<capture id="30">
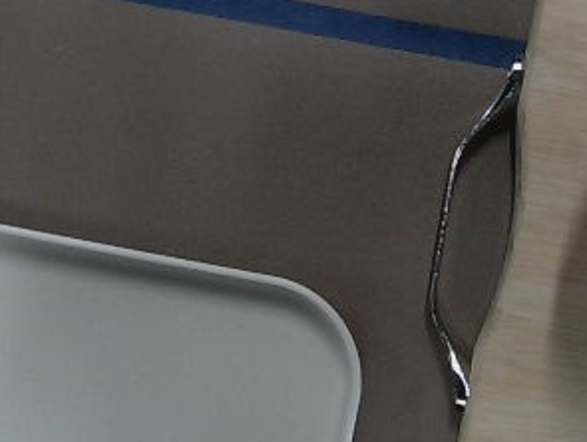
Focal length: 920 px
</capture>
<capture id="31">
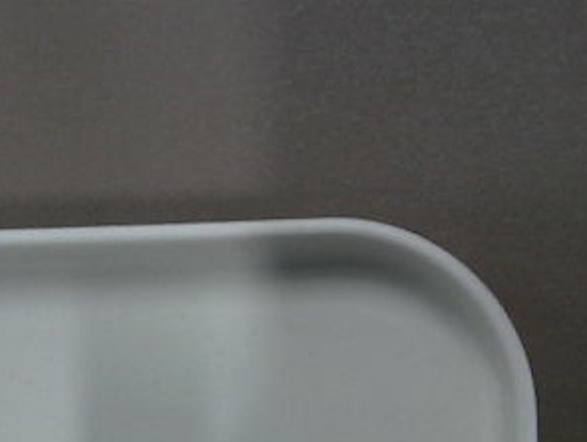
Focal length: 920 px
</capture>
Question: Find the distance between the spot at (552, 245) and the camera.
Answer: 6.5 inches

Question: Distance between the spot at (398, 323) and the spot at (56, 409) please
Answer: 2.7 inches

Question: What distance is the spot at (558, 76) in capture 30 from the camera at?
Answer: 11.4 inches

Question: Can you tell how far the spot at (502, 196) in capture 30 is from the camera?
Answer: 12.0 inches

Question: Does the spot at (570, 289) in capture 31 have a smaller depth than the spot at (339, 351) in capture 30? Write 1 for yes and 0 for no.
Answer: 1

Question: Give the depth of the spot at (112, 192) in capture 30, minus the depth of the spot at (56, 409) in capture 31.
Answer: 5.7 inches

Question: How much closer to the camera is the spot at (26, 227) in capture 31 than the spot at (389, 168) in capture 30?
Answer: 4.9 inches

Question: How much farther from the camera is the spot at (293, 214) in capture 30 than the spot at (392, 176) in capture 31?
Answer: 5.7 inches

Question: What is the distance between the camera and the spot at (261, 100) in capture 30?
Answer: 12.5 inches

